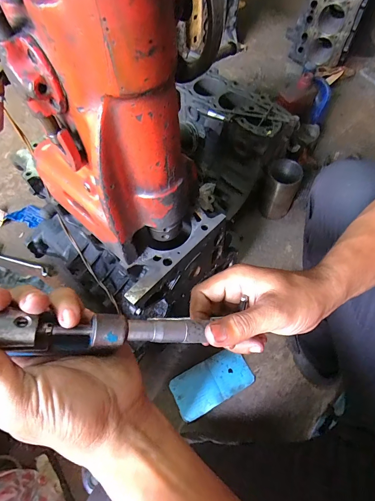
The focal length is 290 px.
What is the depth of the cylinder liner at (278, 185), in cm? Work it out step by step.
Opposite edges: (289, 158), (269, 219)
True size ~ 19.2 cm
Apparent size = sqrt((289 - 269)**2 + (219 - 158)**2) = 64 px
Distance from the camera = focal length * true size / apparent size = 290 * 19.2 / 64 = 87.0 cm
